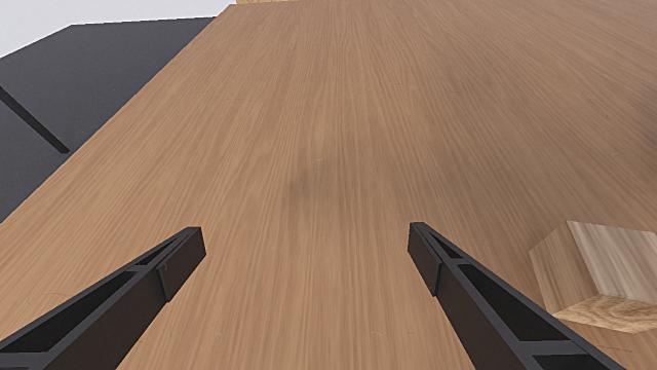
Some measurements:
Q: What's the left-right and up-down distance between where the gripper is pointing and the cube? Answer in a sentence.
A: I'd say 11.4 cm to the right and 0.7 cm down.
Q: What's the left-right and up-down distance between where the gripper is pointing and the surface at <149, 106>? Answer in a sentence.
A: I'd say 17.9 cm to the left and 5.2 cm up.
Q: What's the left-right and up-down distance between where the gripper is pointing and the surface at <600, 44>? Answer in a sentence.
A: I'd say 34.5 cm to the right and 12.3 cm up.
